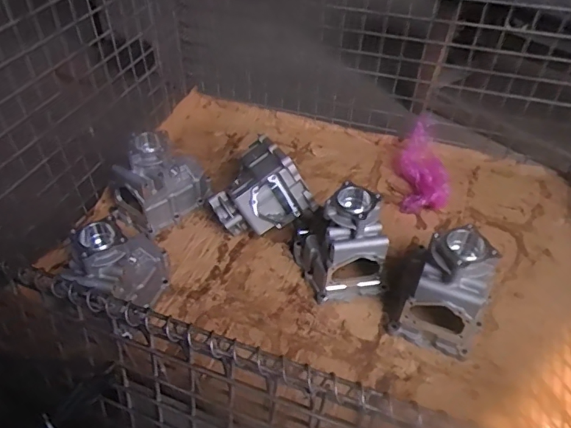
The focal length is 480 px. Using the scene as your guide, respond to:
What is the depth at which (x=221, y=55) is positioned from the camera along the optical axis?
146.8 centimetres

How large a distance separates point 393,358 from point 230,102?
98.4cm

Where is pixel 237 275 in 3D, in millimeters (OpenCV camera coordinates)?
(-107, 138, 1059)

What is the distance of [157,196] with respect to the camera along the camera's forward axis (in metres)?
1.105

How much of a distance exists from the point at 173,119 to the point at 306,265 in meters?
0.723

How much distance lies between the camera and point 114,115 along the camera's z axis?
46.62 inches

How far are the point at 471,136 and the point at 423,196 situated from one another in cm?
26.9

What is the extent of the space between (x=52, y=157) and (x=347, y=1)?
790 millimetres

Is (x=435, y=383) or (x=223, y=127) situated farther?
(x=223, y=127)

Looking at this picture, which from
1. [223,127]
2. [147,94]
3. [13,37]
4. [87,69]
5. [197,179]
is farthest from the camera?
[223,127]

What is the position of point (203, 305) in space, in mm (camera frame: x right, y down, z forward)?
(-175, 194, 996)

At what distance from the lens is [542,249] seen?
113.3 cm

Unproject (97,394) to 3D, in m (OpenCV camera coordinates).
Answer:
(-0.271, 0.259, 0.659)

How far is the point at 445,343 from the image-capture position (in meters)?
0.922

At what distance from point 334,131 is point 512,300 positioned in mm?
693

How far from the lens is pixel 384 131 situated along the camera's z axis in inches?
56.49

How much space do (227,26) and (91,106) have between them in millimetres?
493

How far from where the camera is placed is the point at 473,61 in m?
1.208

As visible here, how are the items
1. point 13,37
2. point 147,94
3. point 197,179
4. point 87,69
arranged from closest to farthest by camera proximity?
point 13,37, point 87,69, point 197,179, point 147,94

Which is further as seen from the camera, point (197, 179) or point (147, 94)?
point (147, 94)

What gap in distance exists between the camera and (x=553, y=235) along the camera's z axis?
3.817 feet

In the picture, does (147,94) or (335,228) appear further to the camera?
(147,94)

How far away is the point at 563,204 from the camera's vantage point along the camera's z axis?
123.2cm
